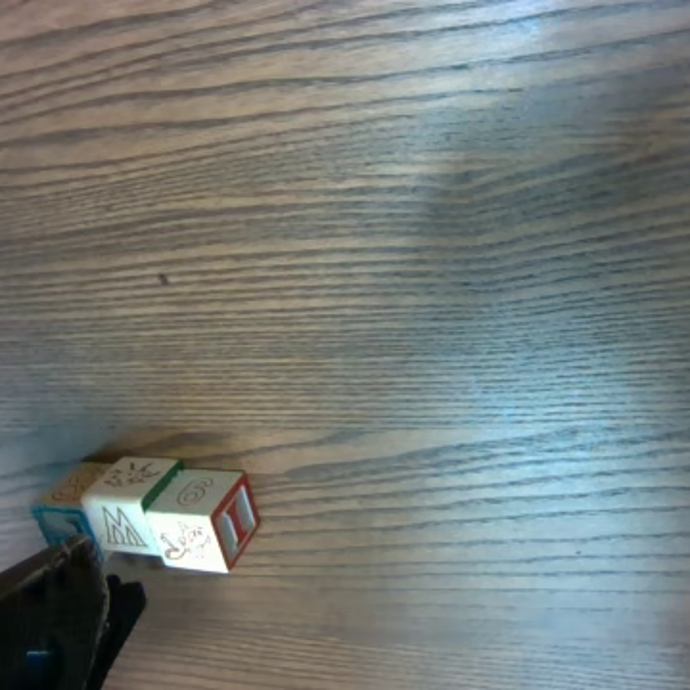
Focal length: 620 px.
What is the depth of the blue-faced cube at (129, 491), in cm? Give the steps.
True span ~ 4.0 cm
Endpoints: (113, 551), (138, 459)
Apparent span = sqrt((138 - 113)**2 + (551 - 459)**2) = 95 px
Depth = focal length * true span / apparent span = 620 * 4.0 / 95 = 26.1 cm
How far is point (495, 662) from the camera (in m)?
0.28
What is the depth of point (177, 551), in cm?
25.3
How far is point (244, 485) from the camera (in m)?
0.26
